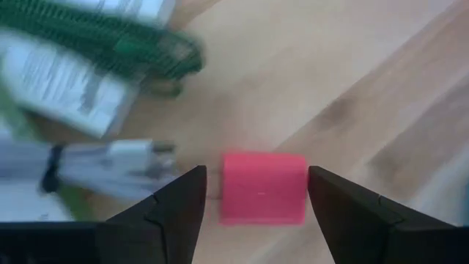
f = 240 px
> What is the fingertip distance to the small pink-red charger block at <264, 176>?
0.4 cm.
